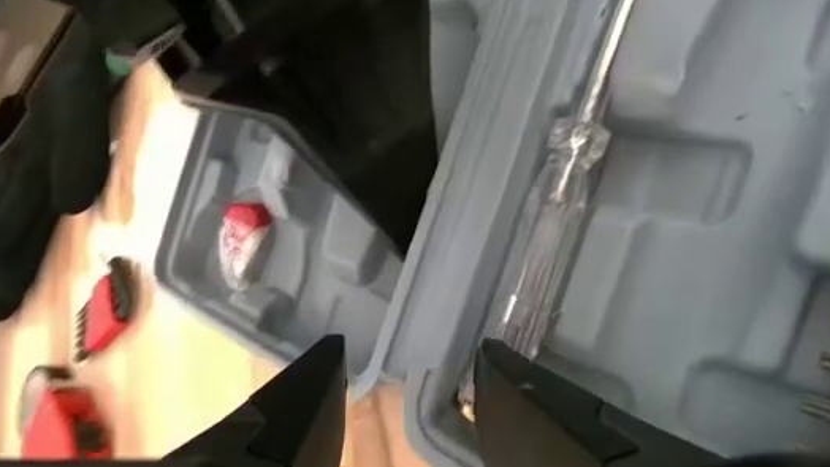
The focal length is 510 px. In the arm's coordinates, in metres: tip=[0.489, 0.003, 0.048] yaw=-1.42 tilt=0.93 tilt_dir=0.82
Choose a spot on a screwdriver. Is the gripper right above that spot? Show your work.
Screwdriver: pixel (556, 206)
Spot straight below the gripper: (512, 383)
Error right in the image ≈ 0.024 m
Error up in the image ≈ 0.040 m
Image right, in the arm's axes = (cos(yaw), sin(yaw)) = (cos(-1.42), sin(-1.42)) = (0.150, -0.989)
Image up, in the arm's axes = (-sin(yaw), cos(yaw)) = (0.989, 0.150)
Move = error right · image right + error up · image up = 0.024 · (0.150, -0.989) + 0.040 · (0.989, 0.150) = (0.043, -0.018) m
Target = tip + move = (0.489, 0.003) + (0.043, -0.018) = (0.532, -0.015) m
Length of the move = √(0.043² + (-0.018)²) = 0.047 m
Lined up (within 0.02 m)? 0.047 ≥ 0.02, so no
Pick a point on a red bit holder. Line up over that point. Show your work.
Red bit holder: pixel (102, 317)
Spot straight below the gripper: (512, 383)
Error right in the image ≈ -0.250 m
Error up in the image ≈ 0.057 m
Image right, in the arm's axes = (cos(yaw), sin(yaw)) = (cos(-1.42), sin(-1.42)) = (0.150, -0.989)
Image up, in the arm's axes = (-sin(yaw), cos(yaw)) = (0.989, 0.150)
Move = error right · image right + error up · image up = -0.250 · (0.150, -0.989) + 0.057 · (0.989, 0.150) = (0.019, 0.256) m
Target = tip + move = (0.489, 0.003) + (0.019, 0.256) = (0.508, 0.259) m
Length of the move = √(0.019² + 0.256²) = 0.257 m
Already lined up (within 0.02 m)? 0.257 ≥ 0.02, so no
